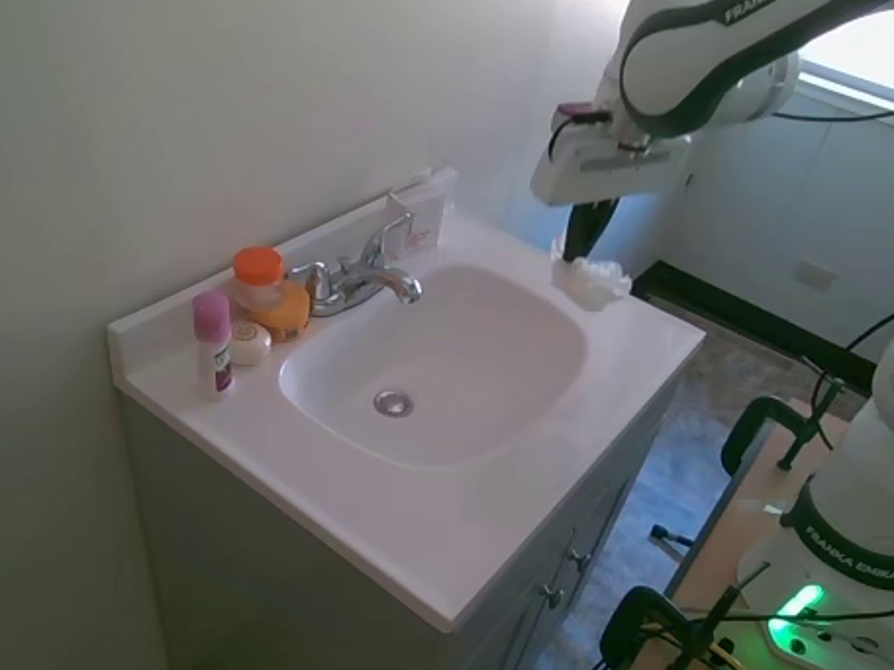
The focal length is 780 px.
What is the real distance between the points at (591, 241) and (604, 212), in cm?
3.9
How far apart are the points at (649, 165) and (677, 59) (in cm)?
24.1
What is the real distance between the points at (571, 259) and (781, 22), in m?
0.380
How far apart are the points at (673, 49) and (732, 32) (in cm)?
4.6
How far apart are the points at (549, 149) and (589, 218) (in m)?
0.122
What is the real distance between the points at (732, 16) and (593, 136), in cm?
20.5
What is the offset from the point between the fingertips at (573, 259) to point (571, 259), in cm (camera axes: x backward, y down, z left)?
1.0, 0.2, 0.4
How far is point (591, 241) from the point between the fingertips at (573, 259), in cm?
3.4
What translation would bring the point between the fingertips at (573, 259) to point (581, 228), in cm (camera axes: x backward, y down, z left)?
4.7, -2.7, 0.0
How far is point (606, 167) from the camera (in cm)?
82.2
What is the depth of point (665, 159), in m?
0.871
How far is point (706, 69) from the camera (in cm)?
61.5
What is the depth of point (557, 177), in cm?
79.2
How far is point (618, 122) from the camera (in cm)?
78.1
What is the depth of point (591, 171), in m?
0.813
